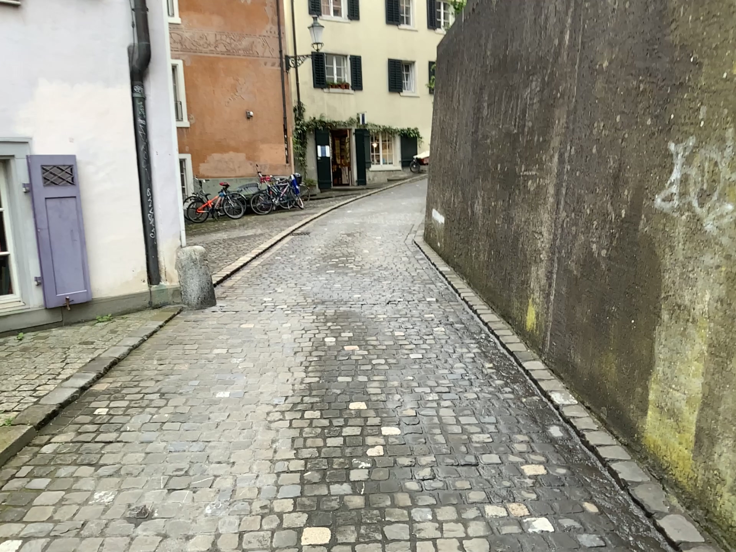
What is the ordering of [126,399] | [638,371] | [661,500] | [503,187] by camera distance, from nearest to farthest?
1. [661,500]
2. [638,371]
3. [126,399]
4. [503,187]

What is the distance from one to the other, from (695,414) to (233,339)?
3.10 m

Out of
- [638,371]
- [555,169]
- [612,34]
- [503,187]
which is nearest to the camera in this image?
[638,371]

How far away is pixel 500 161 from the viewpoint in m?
4.97

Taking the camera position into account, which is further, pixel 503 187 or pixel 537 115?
pixel 503 187

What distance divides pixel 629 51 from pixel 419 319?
8.41ft

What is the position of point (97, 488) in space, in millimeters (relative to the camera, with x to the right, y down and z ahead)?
(-1110, 893, 2576)

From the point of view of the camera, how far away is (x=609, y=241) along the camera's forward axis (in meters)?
3.04

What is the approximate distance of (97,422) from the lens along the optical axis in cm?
318

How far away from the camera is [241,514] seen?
7.89 ft

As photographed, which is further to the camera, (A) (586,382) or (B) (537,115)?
(B) (537,115)

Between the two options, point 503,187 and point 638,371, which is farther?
point 503,187

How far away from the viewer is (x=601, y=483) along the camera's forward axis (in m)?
2.54

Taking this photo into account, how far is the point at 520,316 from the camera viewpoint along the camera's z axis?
14.3ft

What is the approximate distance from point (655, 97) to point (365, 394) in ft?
6.87

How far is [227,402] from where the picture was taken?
3414 mm

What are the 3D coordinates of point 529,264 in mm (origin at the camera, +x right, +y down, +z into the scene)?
(1150, -81, 4215)

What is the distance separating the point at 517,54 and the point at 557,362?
2402 mm

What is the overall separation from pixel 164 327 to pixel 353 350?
157 centimetres

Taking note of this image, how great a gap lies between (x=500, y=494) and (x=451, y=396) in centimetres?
98

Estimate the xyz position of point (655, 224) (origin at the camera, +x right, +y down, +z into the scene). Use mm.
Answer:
(1253, -222, 2615)

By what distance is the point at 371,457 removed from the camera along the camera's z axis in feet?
9.24

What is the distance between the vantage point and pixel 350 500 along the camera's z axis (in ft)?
8.14
